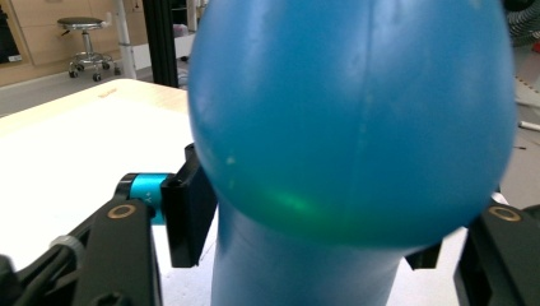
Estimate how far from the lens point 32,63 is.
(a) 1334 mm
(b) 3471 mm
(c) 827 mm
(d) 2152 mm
d
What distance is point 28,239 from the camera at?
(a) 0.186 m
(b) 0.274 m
a
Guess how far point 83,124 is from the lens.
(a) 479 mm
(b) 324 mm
b
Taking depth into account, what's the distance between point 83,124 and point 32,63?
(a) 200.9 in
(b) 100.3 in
b
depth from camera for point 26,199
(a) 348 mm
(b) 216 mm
b
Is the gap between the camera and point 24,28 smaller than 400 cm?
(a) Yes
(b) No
a
